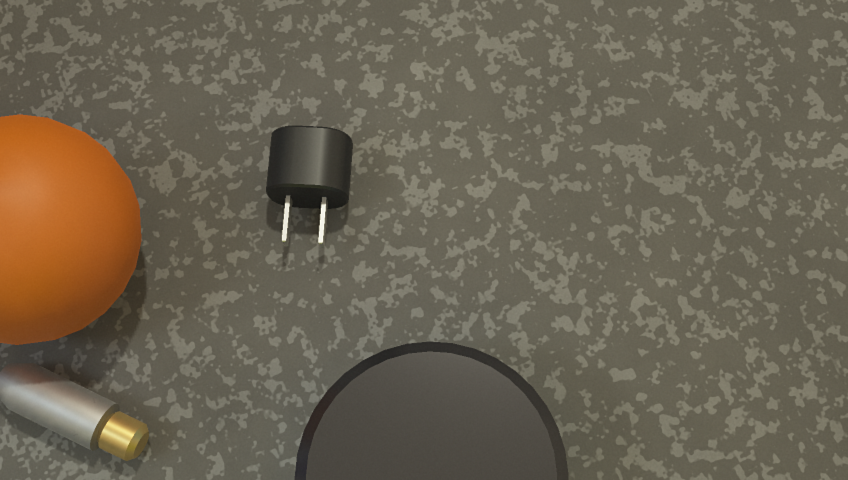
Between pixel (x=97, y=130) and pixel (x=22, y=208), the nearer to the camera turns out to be pixel (x=22, y=208).
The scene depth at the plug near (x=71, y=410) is 36 centimetres.
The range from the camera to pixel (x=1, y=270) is 32 centimetres.
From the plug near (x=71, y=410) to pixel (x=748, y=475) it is 23 centimetres.
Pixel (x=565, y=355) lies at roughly 38 centimetres from the camera.
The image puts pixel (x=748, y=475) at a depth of 37 centimetres.
